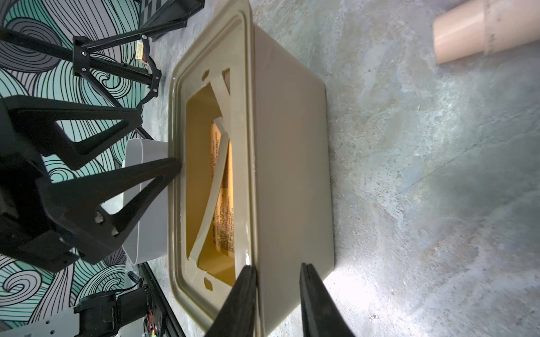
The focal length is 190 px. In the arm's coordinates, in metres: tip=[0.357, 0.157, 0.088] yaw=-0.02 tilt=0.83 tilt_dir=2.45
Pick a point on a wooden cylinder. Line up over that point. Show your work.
Wooden cylinder: at (482, 32)
Spot straight below the gripper: (342, 232)
Gap right in the image ~ 0.079 m
Gap up in the image ~ 0.114 m
Image right, in the arm's axes = (cos(yaw), sin(yaw)) = (cos(-0.02), sin(-0.02)) = (1.000, -0.020)
Image up, in the arm's axes = (-sin(yaw), cos(yaw)) = (0.020, 1.000)
Move = gap right * image right + gap up * image up = 0.079 * (1.000, -0.020) + 0.114 * (0.020, 1.000) = (0.081, 0.112) m
Target = tip + move = (0.357, 0.157) + (0.081, 0.112) = (0.438, 0.269) m
Distance to move = sqrt(0.081**2 + 0.112**2) = 0.138 m
Lined up before moving (within 0.02 m)? 0.138 >= 0.02, so no
